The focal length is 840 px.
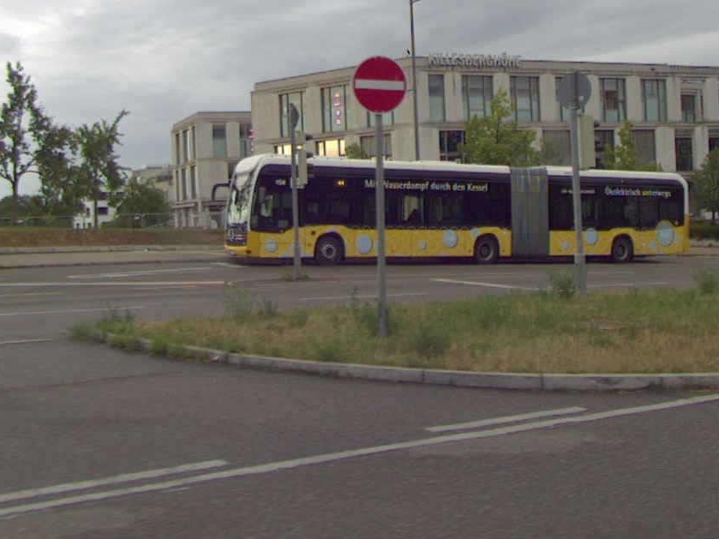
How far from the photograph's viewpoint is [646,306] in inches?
452

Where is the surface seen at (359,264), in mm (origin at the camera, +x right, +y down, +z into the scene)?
(-32, -172, 25279)

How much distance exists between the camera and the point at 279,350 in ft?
27.2

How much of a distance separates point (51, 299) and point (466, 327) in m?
8.49

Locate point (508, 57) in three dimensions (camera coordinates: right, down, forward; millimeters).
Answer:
(11247, -15442, 63810)

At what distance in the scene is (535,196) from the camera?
30237mm

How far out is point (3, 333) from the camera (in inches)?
408

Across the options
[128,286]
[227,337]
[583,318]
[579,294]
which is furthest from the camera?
[128,286]

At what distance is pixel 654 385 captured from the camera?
7317 millimetres

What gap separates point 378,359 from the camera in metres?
8.25

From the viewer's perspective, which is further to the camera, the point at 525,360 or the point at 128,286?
the point at 128,286

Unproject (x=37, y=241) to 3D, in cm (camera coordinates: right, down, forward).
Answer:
(-1232, -103, 3157)

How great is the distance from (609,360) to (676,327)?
6.79 feet

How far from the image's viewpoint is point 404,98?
8.74 meters

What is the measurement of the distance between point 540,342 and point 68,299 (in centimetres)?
936

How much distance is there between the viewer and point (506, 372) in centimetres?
746

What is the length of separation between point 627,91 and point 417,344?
216 feet

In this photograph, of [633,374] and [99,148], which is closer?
[633,374]

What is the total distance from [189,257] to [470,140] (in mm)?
13775

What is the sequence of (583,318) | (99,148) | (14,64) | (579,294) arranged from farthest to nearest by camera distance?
1. (99,148)
2. (14,64)
3. (579,294)
4. (583,318)

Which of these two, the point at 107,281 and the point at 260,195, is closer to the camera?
the point at 107,281

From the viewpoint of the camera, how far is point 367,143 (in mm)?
63093

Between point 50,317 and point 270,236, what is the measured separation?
13.8m
